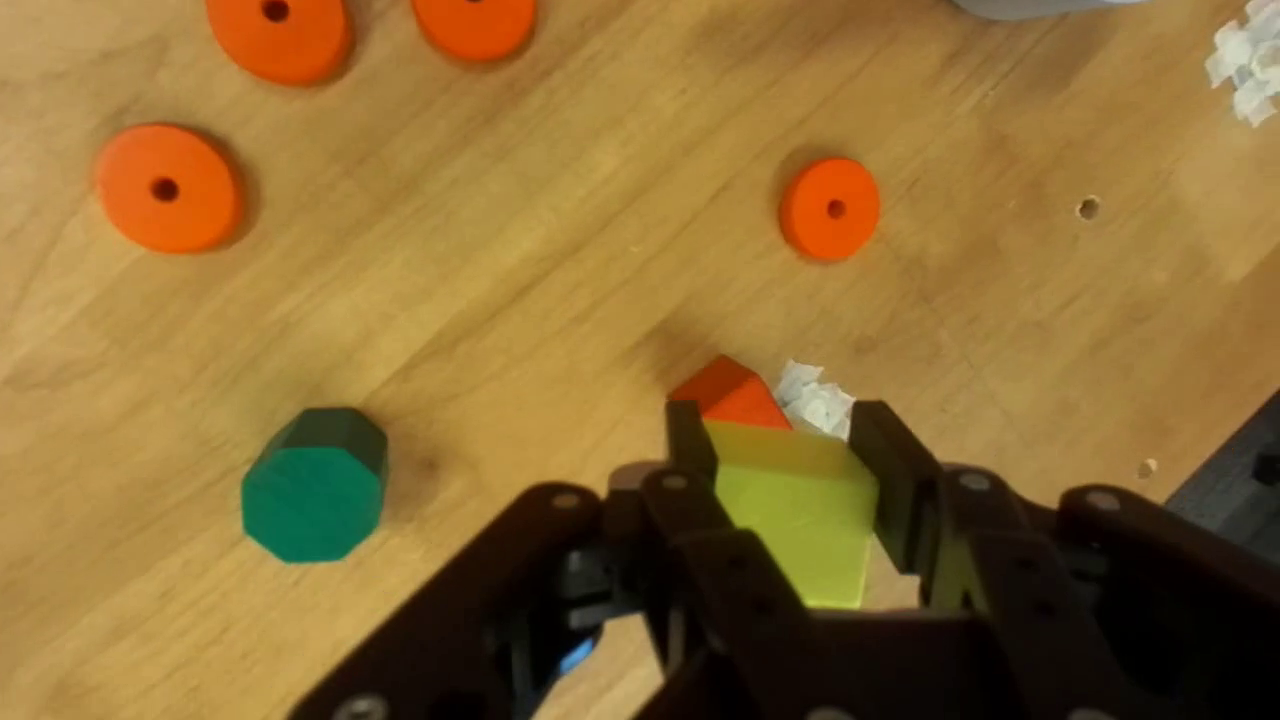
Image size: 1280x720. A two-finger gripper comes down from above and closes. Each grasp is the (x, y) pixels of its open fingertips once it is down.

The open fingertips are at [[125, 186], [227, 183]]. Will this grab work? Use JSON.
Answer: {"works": false, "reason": "too_narrow"}

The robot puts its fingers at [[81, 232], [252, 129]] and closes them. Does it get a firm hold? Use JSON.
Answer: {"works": true}

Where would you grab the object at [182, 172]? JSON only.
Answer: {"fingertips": [[160, 86], [194, 289]]}

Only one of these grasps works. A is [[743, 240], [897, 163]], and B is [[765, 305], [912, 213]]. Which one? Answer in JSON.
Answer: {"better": "A", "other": "slips"}

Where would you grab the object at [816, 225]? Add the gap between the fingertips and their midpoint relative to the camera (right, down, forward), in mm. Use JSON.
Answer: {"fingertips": [[815, 286], [832, 130]], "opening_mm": 57, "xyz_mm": [67, -57, 272]}

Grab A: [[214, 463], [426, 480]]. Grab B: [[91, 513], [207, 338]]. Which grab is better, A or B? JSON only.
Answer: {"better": "A", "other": "misses"}

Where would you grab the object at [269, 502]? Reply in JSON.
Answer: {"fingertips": [[224, 438], [417, 494]]}

